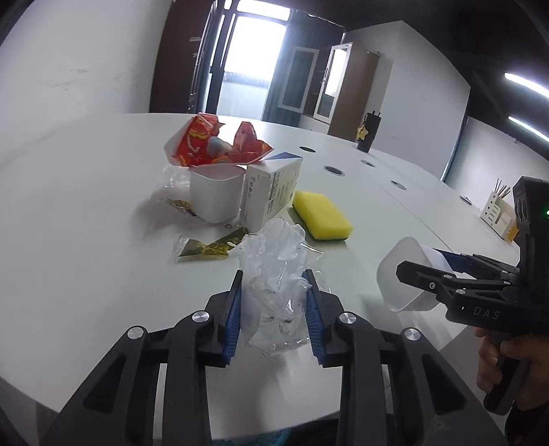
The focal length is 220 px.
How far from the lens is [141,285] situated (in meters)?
0.164

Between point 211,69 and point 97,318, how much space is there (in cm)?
348.2

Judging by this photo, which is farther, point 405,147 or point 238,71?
point 238,71

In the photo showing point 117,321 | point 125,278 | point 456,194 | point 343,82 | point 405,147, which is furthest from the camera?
point 405,147

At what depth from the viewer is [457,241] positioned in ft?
1.379

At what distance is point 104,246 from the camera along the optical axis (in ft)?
0.603

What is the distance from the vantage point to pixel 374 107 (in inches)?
81.02

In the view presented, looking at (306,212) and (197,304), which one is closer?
(197,304)

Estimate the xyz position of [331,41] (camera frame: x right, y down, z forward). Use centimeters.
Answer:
(87.9, -278.8, 240.1)

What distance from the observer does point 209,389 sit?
0.362 feet

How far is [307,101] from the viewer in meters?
2.771

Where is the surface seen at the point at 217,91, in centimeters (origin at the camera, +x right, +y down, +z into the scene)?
(-85.7, -199.4, 281.2)

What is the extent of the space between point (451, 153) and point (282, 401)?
385.7cm

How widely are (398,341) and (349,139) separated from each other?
8.800 feet

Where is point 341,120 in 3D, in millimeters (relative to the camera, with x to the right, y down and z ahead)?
(768, -1175, 2242)

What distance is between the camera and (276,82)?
2.772 metres

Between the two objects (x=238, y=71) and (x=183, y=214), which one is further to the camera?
(x=238, y=71)

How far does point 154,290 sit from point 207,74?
3347 mm

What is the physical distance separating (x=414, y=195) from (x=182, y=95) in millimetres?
2293

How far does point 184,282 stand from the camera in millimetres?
182

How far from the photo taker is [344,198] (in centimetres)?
43.3

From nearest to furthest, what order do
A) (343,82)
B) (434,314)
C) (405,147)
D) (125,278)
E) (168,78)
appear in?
1. (125,278)
2. (434,314)
3. (168,78)
4. (343,82)
5. (405,147)

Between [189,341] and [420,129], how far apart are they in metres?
3.093
